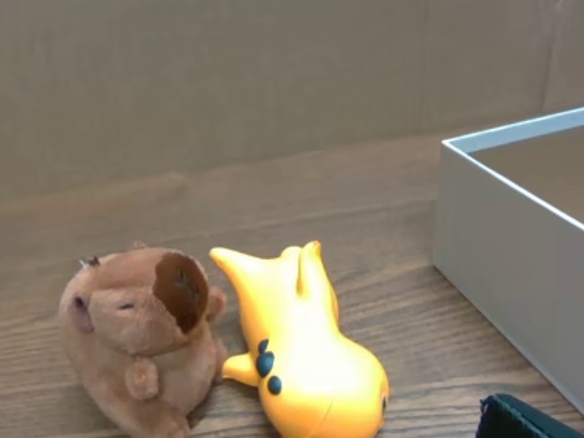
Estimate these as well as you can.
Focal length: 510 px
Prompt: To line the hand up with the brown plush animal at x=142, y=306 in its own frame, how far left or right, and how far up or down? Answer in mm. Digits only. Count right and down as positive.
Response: -45, 68

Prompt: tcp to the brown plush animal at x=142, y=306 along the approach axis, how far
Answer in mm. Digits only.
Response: 134

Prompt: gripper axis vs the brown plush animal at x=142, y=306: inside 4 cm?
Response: no

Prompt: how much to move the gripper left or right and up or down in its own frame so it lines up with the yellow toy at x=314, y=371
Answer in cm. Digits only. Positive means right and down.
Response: 3.8, 9.1

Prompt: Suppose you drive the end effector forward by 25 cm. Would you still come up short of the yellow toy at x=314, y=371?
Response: no

